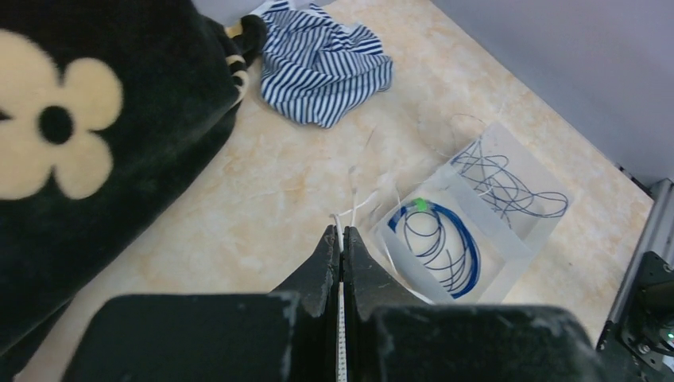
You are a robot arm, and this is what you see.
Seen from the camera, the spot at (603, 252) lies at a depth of 57.0 centimetres.
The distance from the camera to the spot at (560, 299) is 50.7 centimetres.
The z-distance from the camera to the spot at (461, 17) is 80.1 centimetres.
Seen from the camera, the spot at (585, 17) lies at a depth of 64.3 centimetres.
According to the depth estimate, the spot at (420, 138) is 56.5 centimetres from the camera.
